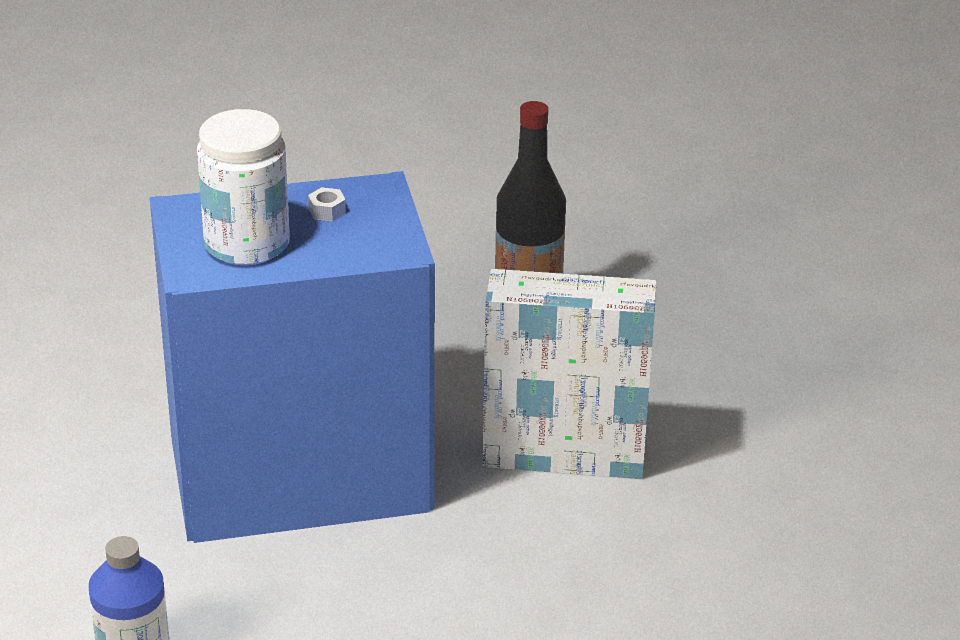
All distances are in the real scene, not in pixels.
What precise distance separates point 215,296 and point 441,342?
1.617ft

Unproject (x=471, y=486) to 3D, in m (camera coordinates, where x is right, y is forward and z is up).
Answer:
(-0.009, 2.272, -0.173)

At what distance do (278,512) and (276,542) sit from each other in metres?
0.031

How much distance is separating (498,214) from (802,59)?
805mm

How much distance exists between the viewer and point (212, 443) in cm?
212.7

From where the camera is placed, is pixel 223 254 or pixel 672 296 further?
pixel 672 296

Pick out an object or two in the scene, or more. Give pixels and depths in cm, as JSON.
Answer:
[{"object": "bottle", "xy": [127, 595], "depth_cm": 197.6}, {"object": "jar", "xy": [243, 187], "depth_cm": 199.7}]

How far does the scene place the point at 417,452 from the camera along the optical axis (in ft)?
7.178

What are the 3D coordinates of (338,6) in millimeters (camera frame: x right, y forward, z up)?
(-202, 3116, 447)

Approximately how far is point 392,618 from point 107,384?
0.487 meters

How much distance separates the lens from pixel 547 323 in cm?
217.8

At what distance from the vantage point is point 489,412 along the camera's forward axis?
2.252m

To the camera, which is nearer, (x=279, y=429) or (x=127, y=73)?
(x=279, y=429)

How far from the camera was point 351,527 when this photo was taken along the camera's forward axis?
2.218m

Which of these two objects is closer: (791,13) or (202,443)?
(202,443)

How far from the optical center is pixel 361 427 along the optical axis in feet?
7.067

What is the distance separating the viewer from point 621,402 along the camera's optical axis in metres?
2.227

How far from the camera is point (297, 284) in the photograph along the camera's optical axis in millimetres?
2038
